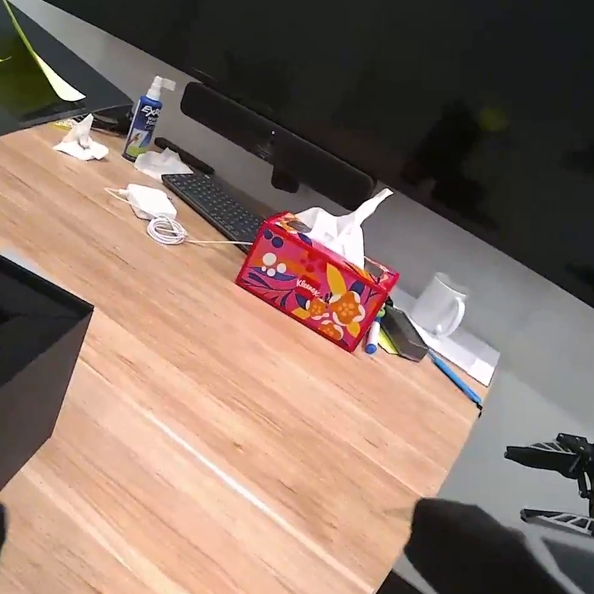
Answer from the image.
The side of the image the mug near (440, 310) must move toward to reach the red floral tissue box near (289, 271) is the left.
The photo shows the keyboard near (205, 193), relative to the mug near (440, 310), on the left.
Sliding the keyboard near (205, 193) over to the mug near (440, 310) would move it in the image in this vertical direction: down.
